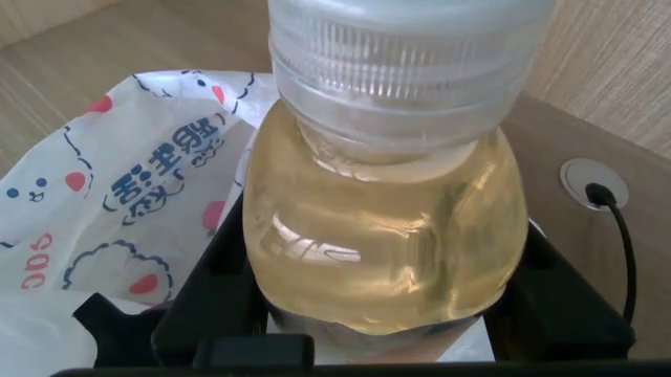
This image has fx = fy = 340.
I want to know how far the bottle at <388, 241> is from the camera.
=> 6.9 cm
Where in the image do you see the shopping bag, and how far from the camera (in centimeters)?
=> <125, 209>, 24.7 cm
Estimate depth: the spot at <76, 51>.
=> 40.0 cm
